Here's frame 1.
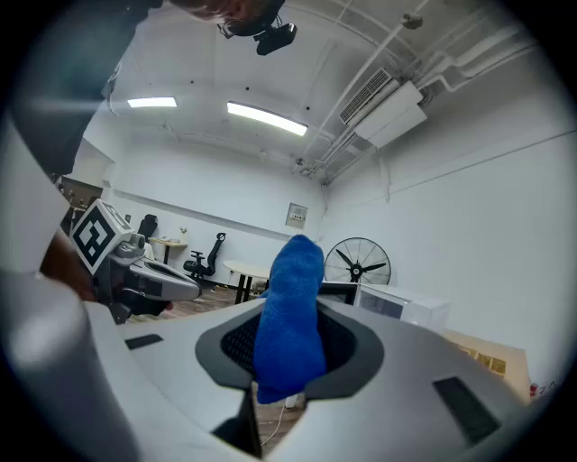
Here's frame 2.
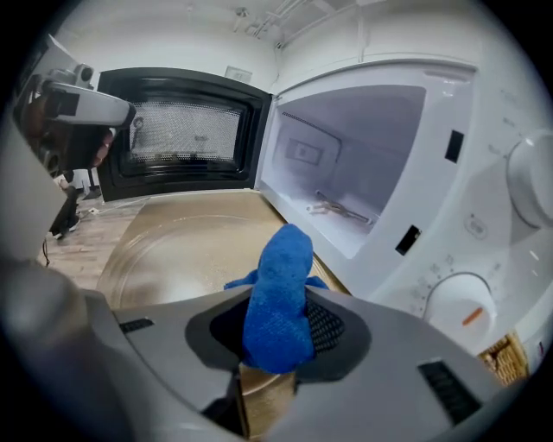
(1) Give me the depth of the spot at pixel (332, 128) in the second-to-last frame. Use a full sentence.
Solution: The distance from the camera to the spot at pixel (332, 128) in the second-to-last frame is 199 centimetres.
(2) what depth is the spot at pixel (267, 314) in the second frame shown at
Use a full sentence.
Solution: The image puts the spot at pixel (267, 314) in the second frame shown at a depth of 7 centimetres.
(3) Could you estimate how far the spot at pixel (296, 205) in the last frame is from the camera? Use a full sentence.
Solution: The range from the camera to the spot at pixel (296, 205) in the last frame is 24 centimetres.
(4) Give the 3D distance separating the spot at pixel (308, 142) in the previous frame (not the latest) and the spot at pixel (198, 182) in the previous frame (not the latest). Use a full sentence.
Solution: In the real scene, the spot at pixel (308, 142) in the previous frame (not the latest) and the spot at pixel (198, 182) in the previous frame (not the latest) are separated by 244 centimetres, point to point.
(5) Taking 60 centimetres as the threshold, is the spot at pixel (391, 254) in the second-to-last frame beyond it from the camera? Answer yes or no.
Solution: Yes
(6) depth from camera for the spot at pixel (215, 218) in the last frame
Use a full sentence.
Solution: Relative to the camera, the spot at pixel (215, 218) in the last frame sits at a depth of 21 centimetres.
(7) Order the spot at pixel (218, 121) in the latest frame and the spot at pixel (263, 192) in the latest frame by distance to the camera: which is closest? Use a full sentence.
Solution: Of the spot at pixel (218, 121) in the latest frame and the spot at pixel (263, 192) in the latest frame, the lower depth value goes to the spot at pixel (218, 121) in the latest frame.
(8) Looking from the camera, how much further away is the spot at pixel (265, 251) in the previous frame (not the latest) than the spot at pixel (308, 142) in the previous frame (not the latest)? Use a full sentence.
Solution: The distance from the camera to the spot at pixel (265, 251) in the previous frame (not the latest) exceeds that to the spot at pixel (308, 142) in the previous frame (not the latest) by 55 centimetres.
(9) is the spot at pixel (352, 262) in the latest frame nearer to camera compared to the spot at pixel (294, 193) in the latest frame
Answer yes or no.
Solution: Yes
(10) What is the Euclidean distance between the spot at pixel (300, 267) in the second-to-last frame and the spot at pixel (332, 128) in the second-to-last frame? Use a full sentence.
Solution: The real-world distance between the spot at pixel (300, 267) in the second-to-last frame and the spot at pixel (332, 128) in the second-to-last frame is approximately 272 centimetres.
